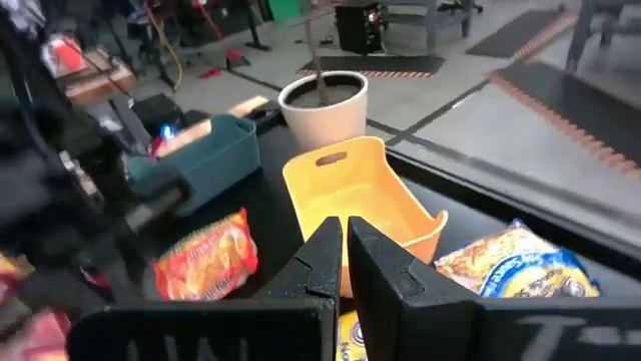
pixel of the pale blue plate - no pale blue plate visible
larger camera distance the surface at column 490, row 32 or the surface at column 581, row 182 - the surface at column 490, row 32
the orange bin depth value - 0.48 m
